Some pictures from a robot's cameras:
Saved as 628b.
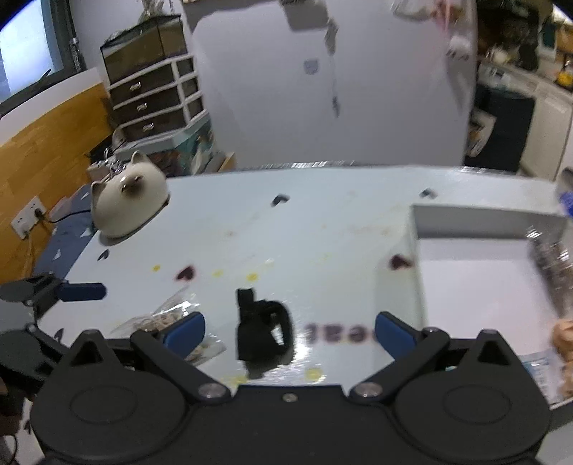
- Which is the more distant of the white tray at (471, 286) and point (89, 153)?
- Point (89, 153).
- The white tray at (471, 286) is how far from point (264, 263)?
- 0.274 meters.
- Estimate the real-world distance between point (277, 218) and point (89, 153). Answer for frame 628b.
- 1.109 meters.
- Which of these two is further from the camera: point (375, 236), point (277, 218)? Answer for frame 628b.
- Point (277, 218).
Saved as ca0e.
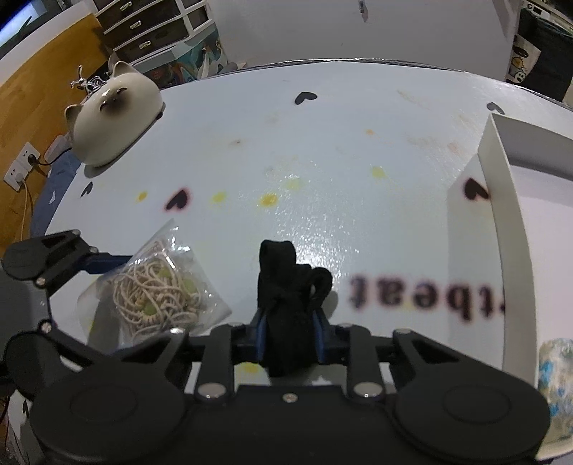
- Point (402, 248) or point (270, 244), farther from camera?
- Point (402, 248).
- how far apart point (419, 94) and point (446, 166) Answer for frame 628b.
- 0.370 meters.
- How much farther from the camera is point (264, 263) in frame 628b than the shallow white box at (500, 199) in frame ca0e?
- 0.191 meters.
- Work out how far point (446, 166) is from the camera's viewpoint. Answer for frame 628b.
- 1.046 meters.
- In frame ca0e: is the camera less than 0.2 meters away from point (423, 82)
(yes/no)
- No.
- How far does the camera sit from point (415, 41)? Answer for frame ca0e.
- 0.660 meters.
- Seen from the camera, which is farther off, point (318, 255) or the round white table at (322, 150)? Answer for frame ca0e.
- The round white table at (322, 150).
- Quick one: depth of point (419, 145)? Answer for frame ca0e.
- 0.229 meters.
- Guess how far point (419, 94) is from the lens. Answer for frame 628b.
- 0.845 meters.
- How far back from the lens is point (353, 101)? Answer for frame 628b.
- 0.927 meters.
